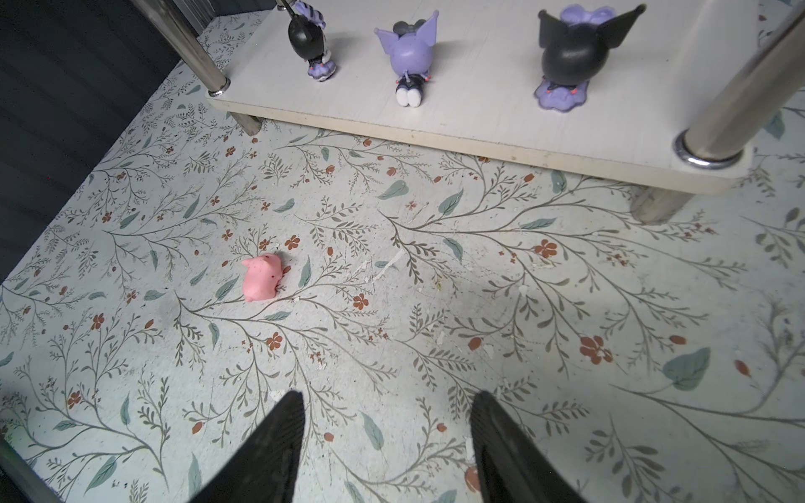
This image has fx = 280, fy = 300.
Prompt: In the camera image, which one lacks the other on its right side: the pink pig toy @ 264,275 or the purple toy @ 409,42?
Response: the purple toy

Prompt: If the arm reached for the image centre instead of the pink pig toy @ 264,275, which way would it need to shift to reach the pink pig toy @ 264,275, left or right?
Response: left

